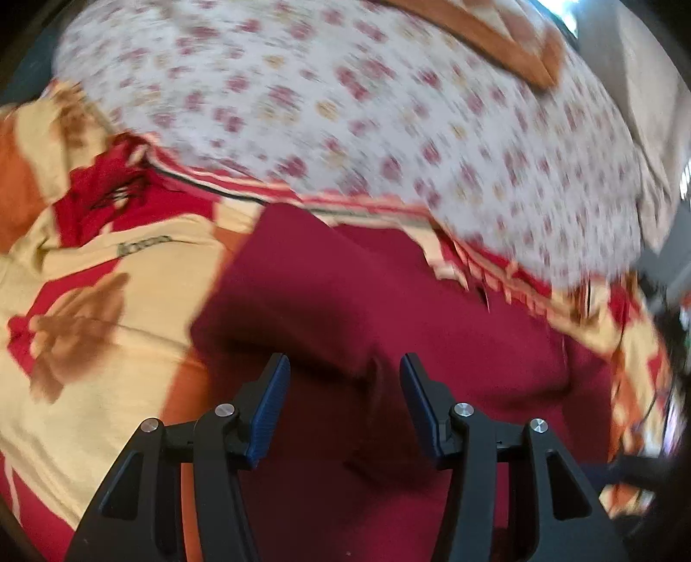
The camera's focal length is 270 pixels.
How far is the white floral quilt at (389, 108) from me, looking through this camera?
26.4 cm

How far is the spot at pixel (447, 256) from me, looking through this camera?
32.2 cm

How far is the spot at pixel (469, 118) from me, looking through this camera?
27.9 cm

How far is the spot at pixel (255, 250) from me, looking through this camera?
18.0 cm

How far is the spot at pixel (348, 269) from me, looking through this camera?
19.8 cm

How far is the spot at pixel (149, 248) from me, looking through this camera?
17.7 cm

